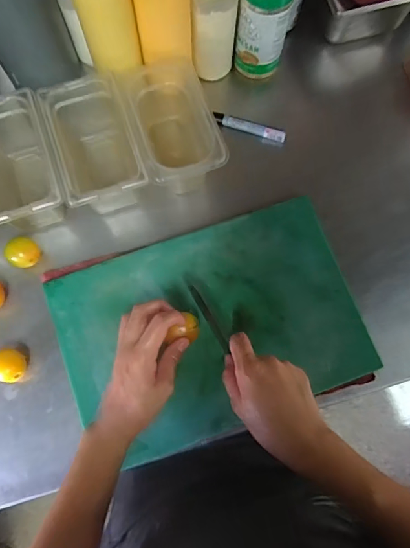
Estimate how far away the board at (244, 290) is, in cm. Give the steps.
Endpoints: (67, 377), (349, 290)
Real size ~ 39.1 cm
Size in the image = sqrt((349 - 67)**2 + (377 - 290)**2) = 295 px
Focal length ~ 410 px
Depth = focal length * real size / size in the image = 410 * 39.1 / 295 = 54.3 cm
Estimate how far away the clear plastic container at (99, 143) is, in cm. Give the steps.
Endpoints: (72, 80), (113, 211)
Real size ~ 19.3 cm
Size in the image = sqrt((113 - 72)**2 + (211 - 80)**2) = 137 px
Depth = focal length * real size / size in the image = 410 * 19.3 / 137 = 57.8 cm
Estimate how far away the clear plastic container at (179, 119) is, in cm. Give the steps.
Endpoints: (153, 64), (197, 188)
Real size ~ 18.7 cm
Size in the image = sqrt((197 - 153)**2 + (188 - 64)**2) = 132 px
Depth = focal length * real size / size in the image = 410 * 18.7 / 132 = 58.1 cm
